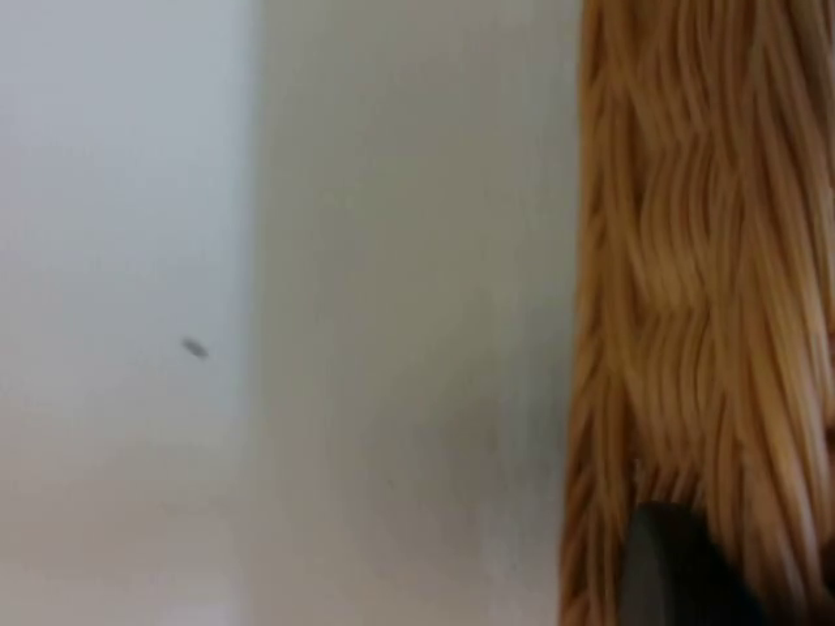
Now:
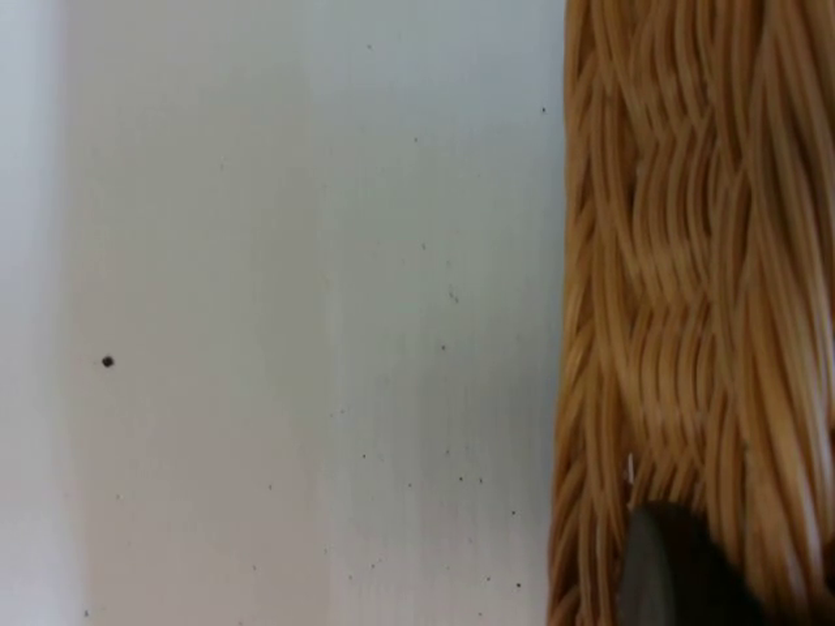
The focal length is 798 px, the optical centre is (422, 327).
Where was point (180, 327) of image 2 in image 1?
[291, 317]
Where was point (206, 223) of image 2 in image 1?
[311, 199]
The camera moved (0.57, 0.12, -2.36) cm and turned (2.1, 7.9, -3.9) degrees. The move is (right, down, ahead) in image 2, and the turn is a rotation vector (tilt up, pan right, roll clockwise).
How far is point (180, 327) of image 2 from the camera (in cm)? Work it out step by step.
Match in image 1: (291, 317)
Lens distortion: small
Corrected for the turn = (291, 317) rotated by (-2.1, -7.9, 3.9) degrees = (175, 333)
Disparity in y = 333 - 327 = 6 px, too small to triangulate
Depth by eye: about 18.6 cm
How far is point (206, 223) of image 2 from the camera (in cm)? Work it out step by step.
Match in image 1: (311, 199)
Lens distortion: small
Corrected for the turn = (311, 199) rotated by (-2.1, -7.9, 3.9) degrees = (205, 214)
Disparity in y = 214 - 223 = -9 px, too small to triangulate
Depth by eye: about 19.0 cm
